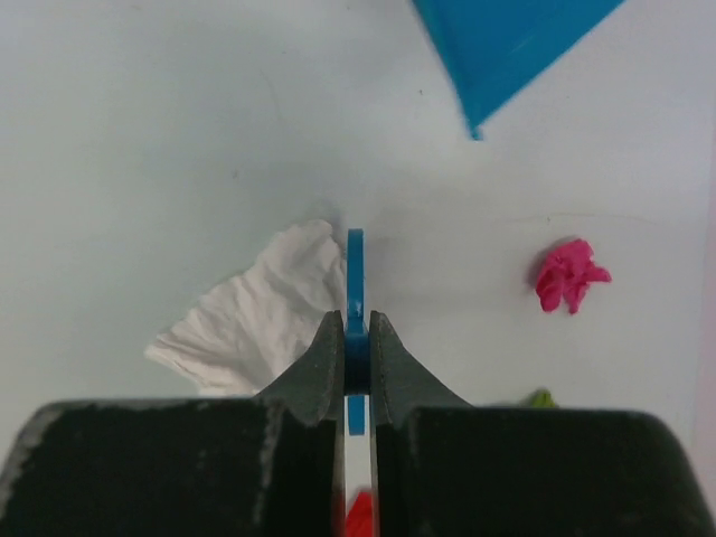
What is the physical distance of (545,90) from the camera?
0.372 metres

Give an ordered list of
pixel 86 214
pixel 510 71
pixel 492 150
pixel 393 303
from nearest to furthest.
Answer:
pixel 510 71 < pixel 86 214 < pixel 393 303 < pixel 492 150

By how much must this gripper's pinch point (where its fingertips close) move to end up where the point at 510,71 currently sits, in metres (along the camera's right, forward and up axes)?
(0.055, 0.006, 0.087)

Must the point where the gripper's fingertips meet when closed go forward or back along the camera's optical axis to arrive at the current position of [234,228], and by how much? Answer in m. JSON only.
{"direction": "forward", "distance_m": 0.102}

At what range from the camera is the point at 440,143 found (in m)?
0.319

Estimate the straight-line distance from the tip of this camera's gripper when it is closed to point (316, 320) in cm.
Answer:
13.2

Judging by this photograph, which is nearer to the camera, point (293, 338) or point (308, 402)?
point (308, 402)

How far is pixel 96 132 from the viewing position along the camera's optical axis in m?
0.218

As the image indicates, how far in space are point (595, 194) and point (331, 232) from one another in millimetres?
277

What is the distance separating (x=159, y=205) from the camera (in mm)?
233

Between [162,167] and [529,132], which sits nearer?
[162,167]

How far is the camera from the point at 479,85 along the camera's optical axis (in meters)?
0.157

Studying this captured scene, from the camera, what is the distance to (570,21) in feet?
0.503

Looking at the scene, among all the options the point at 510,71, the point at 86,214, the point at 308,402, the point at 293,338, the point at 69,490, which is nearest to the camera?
the point at 69,490

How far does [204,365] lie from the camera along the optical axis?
0.810 ft

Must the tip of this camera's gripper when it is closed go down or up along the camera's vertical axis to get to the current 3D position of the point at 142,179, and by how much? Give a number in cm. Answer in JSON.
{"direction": "up", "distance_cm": 6.3}

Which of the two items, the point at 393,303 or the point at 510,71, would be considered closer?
the point at 510,71

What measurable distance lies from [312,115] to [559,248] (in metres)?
0.237

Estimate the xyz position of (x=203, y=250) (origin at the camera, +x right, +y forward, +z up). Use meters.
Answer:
(-0.087, 0.244, 0.010)

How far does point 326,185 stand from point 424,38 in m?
0.134

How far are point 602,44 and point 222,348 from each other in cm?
43.1

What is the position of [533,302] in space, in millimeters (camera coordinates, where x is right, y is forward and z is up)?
(148, 371, -30)

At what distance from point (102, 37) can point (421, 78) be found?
196 mm

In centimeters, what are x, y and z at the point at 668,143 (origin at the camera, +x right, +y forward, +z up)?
(33.5, 46.7, 13.4)

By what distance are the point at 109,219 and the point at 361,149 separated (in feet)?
0.509

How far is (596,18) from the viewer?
153 mm

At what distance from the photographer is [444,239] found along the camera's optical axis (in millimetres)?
323
